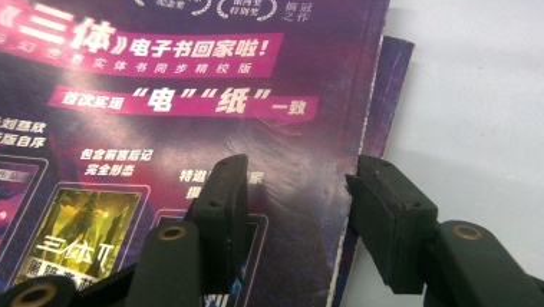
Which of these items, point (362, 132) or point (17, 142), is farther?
point (17, 142)

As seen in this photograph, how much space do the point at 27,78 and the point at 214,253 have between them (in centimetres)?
12.7

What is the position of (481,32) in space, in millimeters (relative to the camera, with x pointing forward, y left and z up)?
(134, -90, 52)

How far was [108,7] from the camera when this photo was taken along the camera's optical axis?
15.7 centimetres

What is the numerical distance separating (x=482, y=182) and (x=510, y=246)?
0.074 ft

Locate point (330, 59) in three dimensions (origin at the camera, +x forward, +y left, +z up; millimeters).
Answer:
(128, -24, 38)

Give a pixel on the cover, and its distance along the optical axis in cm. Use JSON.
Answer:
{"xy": [149, 95], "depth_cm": 12.5}

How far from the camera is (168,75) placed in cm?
12.9

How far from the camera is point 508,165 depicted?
0.367 ft

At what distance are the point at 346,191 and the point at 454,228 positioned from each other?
0.030m

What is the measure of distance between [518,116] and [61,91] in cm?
18.4

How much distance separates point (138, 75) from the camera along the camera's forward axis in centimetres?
13.2

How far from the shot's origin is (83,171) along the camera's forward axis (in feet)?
0.351

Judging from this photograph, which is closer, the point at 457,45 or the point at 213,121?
the point at 213,121

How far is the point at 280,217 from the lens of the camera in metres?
0.089

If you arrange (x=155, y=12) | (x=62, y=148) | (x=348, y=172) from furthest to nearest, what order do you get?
(x=155, y=12) > (x=62, y=148) > (x=348, y=172)

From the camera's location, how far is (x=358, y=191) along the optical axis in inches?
3.41

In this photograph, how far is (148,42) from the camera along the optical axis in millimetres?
142
